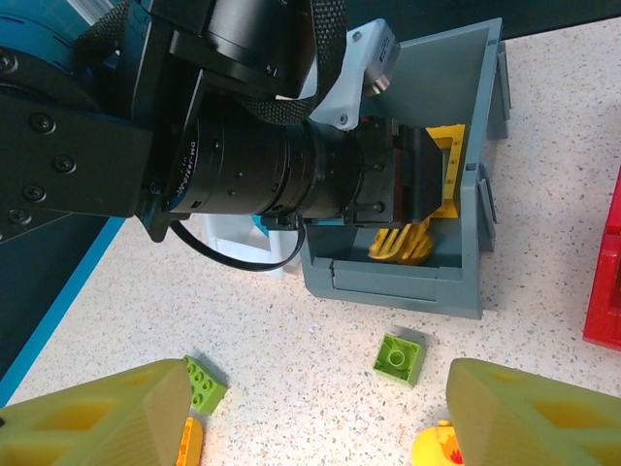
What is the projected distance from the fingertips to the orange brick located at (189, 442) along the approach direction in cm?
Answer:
16.4 cm
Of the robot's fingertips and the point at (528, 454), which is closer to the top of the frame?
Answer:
the robot's fingertips
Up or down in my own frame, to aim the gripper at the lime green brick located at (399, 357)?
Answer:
down
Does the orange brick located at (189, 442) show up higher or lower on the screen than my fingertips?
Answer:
lower
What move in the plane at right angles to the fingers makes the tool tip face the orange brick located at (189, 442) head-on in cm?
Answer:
11.7 cm to the left; 25.8 cm down
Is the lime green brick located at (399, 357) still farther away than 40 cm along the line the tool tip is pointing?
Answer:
no
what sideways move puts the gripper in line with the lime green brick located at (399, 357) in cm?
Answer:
7.0 cm to the right
